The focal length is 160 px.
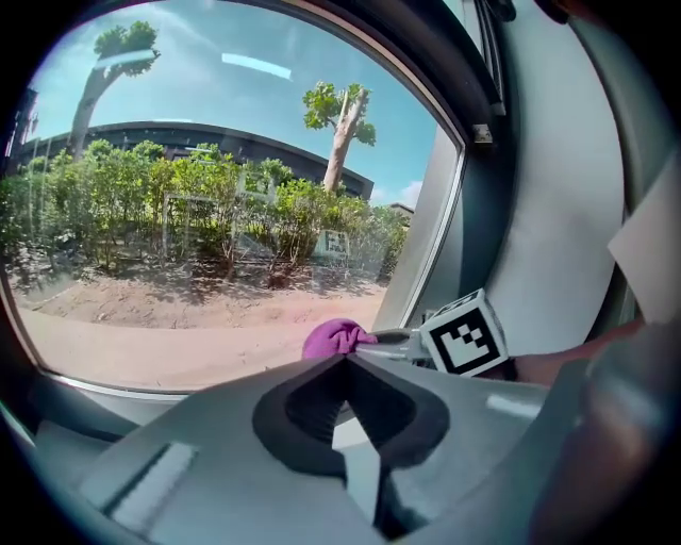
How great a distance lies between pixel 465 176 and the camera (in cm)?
26.4

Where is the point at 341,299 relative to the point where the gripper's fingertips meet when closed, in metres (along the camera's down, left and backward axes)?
(0.113, 0.017, -0.942)

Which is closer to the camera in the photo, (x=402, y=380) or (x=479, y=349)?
(x=402, y=380)

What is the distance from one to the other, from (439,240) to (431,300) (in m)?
0.136

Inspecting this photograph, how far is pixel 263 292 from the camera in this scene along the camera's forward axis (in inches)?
34.87

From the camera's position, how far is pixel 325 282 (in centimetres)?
127.3

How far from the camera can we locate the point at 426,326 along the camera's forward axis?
13.6 cm

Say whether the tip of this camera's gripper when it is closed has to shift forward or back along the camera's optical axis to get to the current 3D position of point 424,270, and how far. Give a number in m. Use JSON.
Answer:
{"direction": "forward", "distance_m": 0.241}

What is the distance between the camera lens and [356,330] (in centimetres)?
22.5

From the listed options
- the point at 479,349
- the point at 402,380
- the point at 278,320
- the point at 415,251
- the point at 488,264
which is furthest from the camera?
the point at 278,320

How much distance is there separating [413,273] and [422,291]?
0.234 feet

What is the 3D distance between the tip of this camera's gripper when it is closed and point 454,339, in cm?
9.1

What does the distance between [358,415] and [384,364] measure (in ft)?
0.149

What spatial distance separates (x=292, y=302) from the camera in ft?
2.846

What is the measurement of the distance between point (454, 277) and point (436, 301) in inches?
2.60

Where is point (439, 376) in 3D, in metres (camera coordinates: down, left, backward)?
(0.050, -0.048, -0.064)

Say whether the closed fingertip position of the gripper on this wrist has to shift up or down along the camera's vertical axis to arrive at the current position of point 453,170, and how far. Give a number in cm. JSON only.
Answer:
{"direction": "up", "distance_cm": 29.1}

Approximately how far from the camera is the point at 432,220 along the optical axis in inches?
14.02

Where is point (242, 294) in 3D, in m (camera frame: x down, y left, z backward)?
(0.109, 0.552, -0.800)

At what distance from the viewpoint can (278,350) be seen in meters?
0.433

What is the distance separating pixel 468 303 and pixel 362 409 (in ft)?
0.389

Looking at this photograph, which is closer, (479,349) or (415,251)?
(479,349)

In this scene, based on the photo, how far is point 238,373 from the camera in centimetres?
31.8

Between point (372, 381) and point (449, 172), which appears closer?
point (372, 381)

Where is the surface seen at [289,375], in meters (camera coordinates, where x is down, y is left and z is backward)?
(0.051, 0.027, -0.072)

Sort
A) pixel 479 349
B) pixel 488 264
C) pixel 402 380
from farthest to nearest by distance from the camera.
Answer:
pixel 488 264 → pixel 479 349 → pixel 402 380

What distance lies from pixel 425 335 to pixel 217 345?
0.513 m
